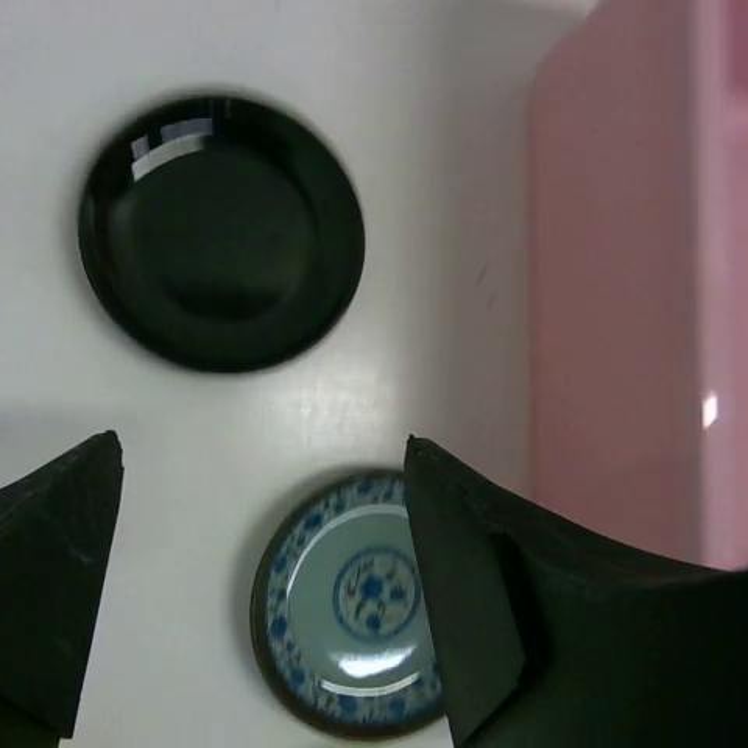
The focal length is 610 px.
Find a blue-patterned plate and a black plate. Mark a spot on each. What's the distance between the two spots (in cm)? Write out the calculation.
Blue-patterned plate: at (340, 624), depth: about 33.8 cm
Black plate: at (222, 218), depth: about 32.8 cm
Gap in the image plane: about 23.2 cm
Depth gap = 33.8 - 32.8 = 1.0 cm
Straight-line distance = sqrt(gap in the image plane^2 + depth gap^2) = sqrt(23.2^2 + 1.0^2) = 23.2 cm
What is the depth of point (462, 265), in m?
0.369
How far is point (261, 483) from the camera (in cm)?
33.3
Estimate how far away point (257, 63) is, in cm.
34.2
